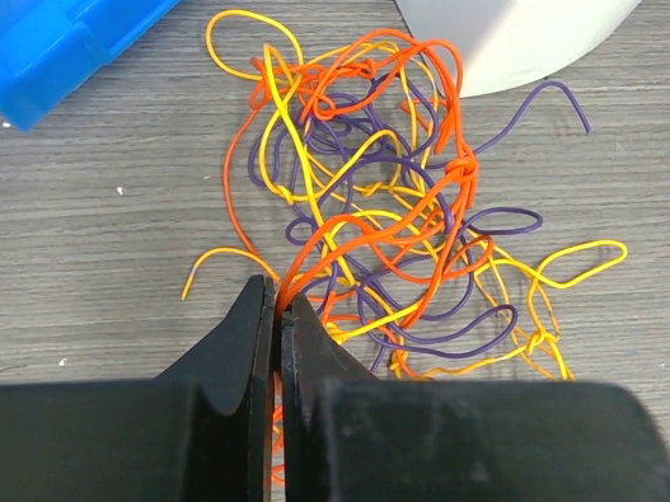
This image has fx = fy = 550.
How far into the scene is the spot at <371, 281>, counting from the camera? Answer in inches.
9.2 in

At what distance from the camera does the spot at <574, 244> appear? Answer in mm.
252 mm

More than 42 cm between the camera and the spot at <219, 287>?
no

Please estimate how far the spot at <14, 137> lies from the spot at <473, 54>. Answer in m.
0.191 m

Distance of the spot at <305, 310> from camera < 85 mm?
no

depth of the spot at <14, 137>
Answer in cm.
21.8 cm

